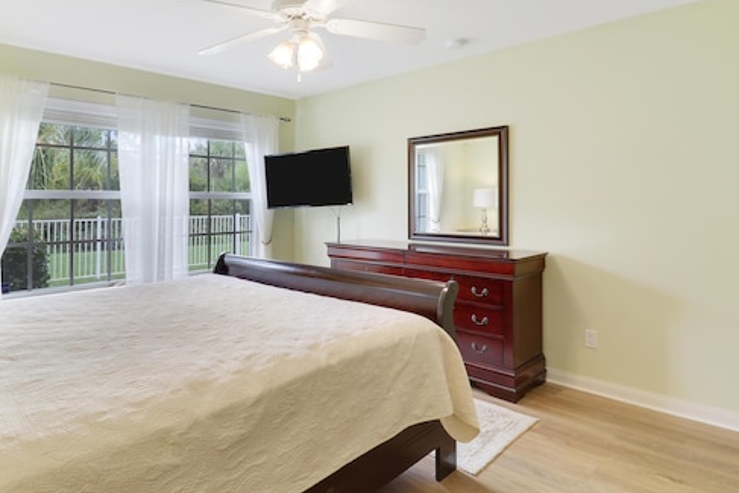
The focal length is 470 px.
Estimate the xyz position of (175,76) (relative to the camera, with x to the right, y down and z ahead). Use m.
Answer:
(-1.70, -1.48, 3.95)

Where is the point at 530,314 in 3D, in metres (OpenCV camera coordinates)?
(1.07, 0.45, 3.31)

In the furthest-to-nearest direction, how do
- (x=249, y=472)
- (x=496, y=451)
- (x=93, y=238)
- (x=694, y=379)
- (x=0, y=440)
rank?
1. (x=93, y=238)
2. (x=694, y=379)
3. (x=496, y=451)
4. (x=249, y=472)
5. (x=0, y=440)

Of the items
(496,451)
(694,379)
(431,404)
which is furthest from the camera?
(694,379)

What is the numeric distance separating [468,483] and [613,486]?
0.63 metres

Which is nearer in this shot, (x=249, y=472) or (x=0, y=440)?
(x=0, y=440)

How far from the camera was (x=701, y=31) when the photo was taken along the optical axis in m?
2.78

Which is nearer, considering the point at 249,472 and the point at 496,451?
the point at 249,472

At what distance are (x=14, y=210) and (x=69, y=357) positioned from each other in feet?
7.35

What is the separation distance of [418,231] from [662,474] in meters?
2.30

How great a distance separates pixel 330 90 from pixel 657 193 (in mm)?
2955

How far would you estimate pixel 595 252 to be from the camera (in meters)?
3.24

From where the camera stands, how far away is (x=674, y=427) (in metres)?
2.83

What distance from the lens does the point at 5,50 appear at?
3.03 meters

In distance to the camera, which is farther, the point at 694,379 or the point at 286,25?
the point at 694,379

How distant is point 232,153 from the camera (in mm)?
4574

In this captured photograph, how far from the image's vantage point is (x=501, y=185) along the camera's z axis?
3.59 m

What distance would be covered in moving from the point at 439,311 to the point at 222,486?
118cm

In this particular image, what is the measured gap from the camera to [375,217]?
14.5ft

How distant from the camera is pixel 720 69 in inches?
108

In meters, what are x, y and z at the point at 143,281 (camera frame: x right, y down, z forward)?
(-1.86, 0.28, 3.77)

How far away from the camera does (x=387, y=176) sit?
4279 mm

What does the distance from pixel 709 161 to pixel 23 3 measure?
3950mm
